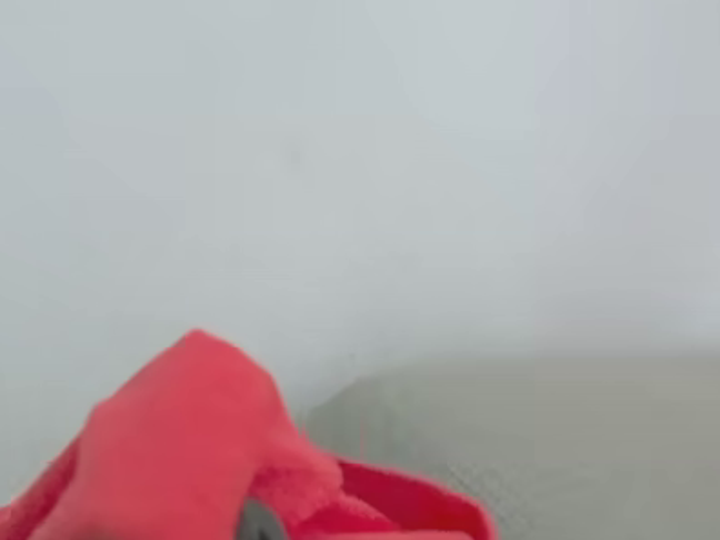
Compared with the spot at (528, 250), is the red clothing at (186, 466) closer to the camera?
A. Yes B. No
A
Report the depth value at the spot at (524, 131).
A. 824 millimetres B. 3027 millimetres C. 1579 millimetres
A
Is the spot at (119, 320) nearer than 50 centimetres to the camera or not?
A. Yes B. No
B
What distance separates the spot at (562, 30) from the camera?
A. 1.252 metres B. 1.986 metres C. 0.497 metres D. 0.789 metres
D
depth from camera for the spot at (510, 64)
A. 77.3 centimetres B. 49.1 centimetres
A
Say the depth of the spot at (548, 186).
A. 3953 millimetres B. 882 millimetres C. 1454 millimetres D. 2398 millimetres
B
